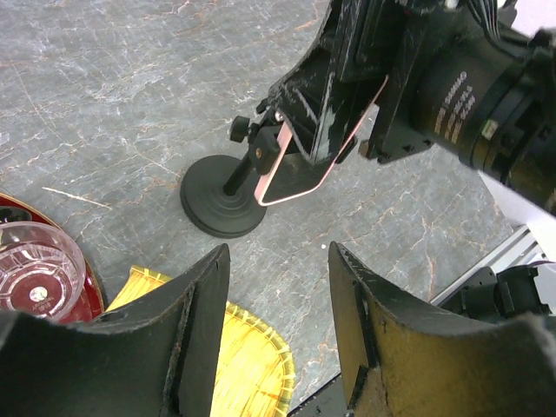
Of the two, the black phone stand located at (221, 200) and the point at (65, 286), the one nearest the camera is the point at (65, 286).
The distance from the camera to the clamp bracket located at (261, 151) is 28.2cm.
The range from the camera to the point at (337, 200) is 52.7cm.
